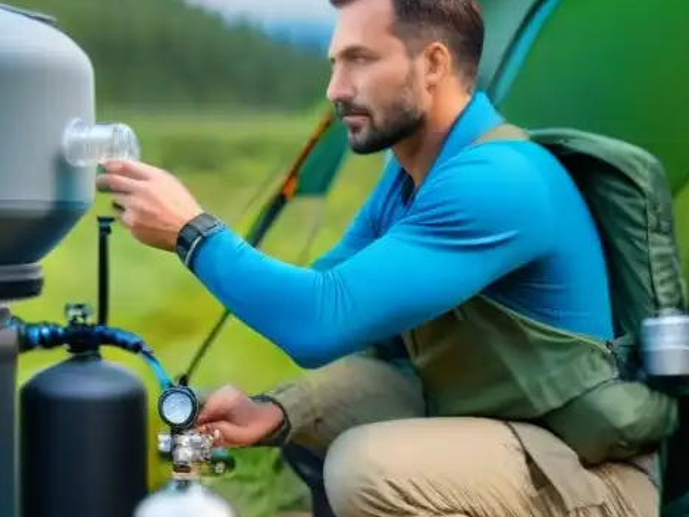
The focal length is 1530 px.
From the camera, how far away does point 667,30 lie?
428cm

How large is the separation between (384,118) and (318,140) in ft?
3.29

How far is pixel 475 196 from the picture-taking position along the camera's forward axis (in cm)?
299

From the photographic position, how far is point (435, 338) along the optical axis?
325 cm

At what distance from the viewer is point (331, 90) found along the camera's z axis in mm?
3231

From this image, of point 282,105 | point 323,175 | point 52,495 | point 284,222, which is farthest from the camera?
point 282,105

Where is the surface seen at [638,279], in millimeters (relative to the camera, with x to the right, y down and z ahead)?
(650, 47, 3366)

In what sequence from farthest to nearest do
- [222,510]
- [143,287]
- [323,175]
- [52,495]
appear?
[143,287]
[323,175]
[52,495]
[222,510]

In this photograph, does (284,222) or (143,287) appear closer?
(284,222)

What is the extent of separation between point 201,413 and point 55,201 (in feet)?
1.71

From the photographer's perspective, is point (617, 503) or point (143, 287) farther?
point (143, 287)

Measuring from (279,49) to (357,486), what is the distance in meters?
8.85

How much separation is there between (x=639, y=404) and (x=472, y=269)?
527 mm

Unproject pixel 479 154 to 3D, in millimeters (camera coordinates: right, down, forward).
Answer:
(271, -207, 3066)

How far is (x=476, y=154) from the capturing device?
10.1 ft

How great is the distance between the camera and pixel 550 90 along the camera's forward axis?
4213mm

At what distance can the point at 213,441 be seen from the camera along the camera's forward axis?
273cm

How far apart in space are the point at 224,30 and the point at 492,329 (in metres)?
8.43

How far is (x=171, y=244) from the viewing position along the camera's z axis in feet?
9.59

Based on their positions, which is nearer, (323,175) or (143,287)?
(323,175)

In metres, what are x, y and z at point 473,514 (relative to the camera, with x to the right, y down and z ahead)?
(0.26, 0.51, 3.02)

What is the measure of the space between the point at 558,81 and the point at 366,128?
44.8 inches

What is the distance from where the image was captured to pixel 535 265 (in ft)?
10.4
